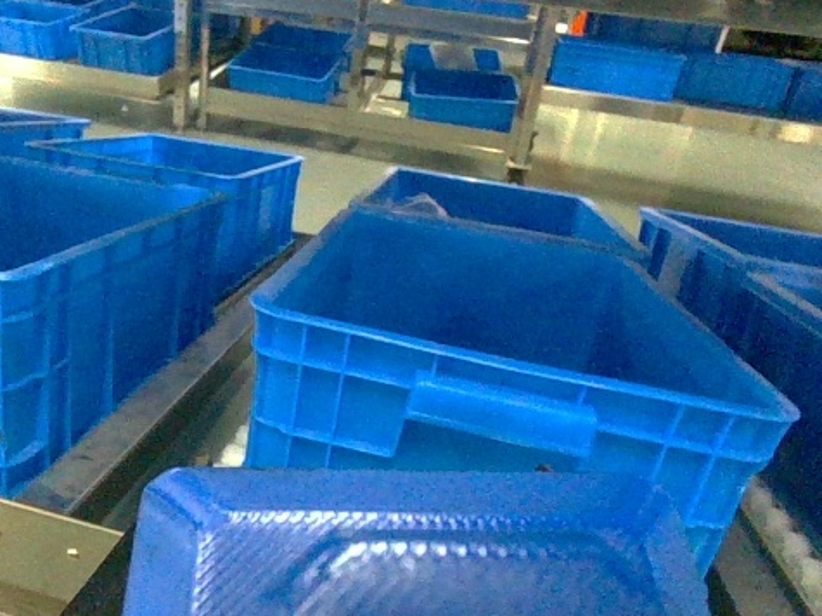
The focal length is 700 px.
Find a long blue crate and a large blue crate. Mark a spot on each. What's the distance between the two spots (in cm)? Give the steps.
Long blue crate: pixel (333, 603), depth: about 7.2 cm
Large blue crate: pixel (575, 390), depth: about 38.7 cm
Offset across the image: about 14.5 cm
Depth offset = 38.7 - 7.2 = 31.5 cm
Straight-line distance = sqrt(offset across the image^2 + depth offset^2) = sqrt(14.5^2 + 31.5^2) = 34.7 cm
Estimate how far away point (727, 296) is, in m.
0.80
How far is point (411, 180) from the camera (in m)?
1.24
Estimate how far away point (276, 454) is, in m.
0.45
